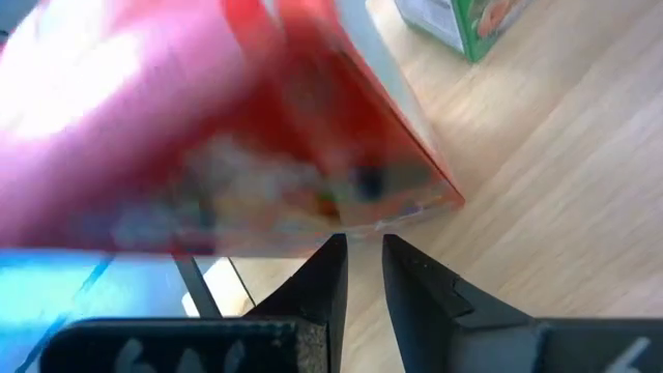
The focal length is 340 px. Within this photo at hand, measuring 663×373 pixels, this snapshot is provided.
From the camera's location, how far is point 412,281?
7.4cm

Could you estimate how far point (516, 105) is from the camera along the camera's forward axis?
0.13m

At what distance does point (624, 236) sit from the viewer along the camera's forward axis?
0.11 metres

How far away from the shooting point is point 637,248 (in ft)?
0.36

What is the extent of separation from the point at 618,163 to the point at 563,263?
40 mm

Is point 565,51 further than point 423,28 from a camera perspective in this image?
No

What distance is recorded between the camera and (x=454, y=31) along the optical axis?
125 millimetres

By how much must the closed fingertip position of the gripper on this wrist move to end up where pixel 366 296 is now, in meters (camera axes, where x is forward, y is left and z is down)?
(0.043, -0.004, 0.030)

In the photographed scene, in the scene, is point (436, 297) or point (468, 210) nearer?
point (436, 297)

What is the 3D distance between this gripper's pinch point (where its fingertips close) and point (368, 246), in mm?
47

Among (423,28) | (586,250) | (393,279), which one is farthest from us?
(423,28)

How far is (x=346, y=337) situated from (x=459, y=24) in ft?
0.45

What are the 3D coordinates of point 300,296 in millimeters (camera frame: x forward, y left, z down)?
(65, 7, 21)

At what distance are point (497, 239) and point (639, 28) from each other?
0.292 feet

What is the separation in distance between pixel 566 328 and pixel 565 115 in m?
0.12

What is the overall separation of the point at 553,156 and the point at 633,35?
4.9cm

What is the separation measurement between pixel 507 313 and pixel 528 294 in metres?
0.08

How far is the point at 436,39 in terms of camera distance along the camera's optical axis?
0.15 m

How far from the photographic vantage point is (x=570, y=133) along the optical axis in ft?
0.41

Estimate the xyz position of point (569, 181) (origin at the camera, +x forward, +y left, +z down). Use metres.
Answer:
(0.122, -0.086, -0.003)

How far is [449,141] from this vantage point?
5.67 inches

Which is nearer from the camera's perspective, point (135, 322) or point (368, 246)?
point (135, 322)

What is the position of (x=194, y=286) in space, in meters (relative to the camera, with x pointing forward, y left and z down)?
(0.157, 0.066, 0.045)

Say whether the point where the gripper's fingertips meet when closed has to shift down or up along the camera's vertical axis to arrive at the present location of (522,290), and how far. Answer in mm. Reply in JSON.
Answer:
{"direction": "down", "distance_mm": 19}

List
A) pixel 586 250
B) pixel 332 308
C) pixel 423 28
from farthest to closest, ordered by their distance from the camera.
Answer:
pixel 423 28 → pixel 586 250 → pixel 332 308

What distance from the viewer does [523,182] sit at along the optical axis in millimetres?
129

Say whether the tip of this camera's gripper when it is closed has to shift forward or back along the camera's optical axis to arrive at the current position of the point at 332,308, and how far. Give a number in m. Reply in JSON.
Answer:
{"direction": "back", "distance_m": 0.047}
